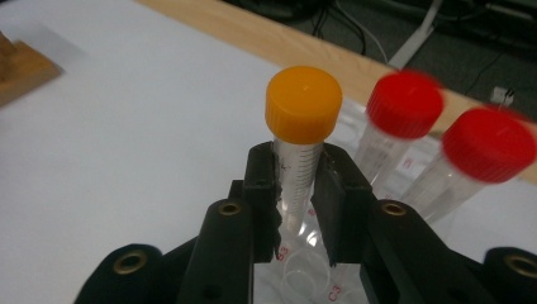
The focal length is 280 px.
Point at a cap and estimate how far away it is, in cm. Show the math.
Position in the image: (405, 104)
Edges: (373, 89), (437, 118)
Apparent size = √((437 - 373)² + (118 - 89)²) = 70 px
True size ≈ 2.0 cm
Depth = focal length · true size / apparent size = 280 · 2.0 / 70 = 8.0 cm
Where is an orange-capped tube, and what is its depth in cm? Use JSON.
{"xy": [304, 96], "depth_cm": 5.9}
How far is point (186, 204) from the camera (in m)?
0.20
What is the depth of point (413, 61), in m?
1.29
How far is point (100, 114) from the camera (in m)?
0.25
